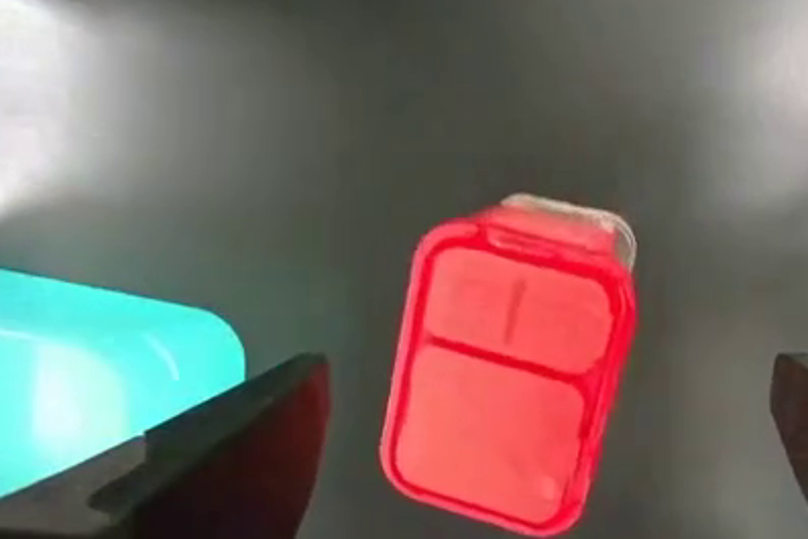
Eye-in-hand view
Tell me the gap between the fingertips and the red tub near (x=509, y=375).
2.9 cm.
